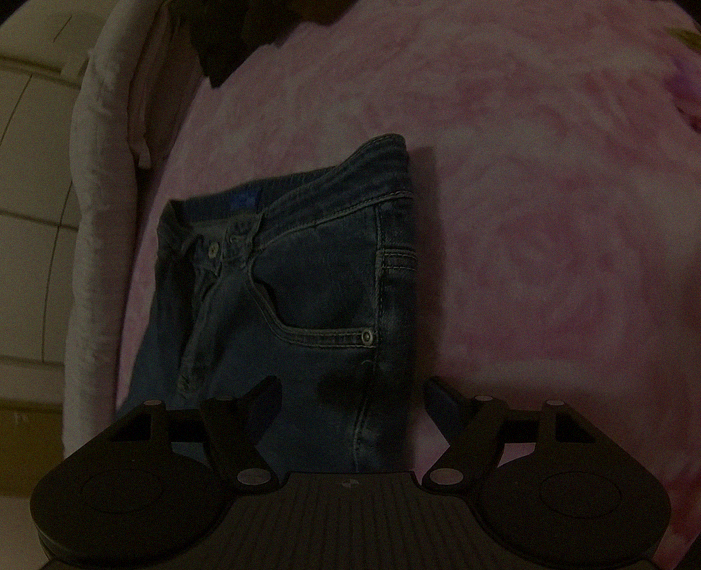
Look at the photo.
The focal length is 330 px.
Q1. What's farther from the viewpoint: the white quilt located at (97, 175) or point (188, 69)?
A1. Point (188, 69)

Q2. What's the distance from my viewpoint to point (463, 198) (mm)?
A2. 153 mm

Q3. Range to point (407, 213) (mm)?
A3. 156 mm

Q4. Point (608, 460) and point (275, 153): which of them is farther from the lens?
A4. Point (275, 153)

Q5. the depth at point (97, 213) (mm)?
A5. 487 mm

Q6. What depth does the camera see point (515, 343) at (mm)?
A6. 128 mm

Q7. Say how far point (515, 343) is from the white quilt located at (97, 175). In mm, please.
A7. 707 mm

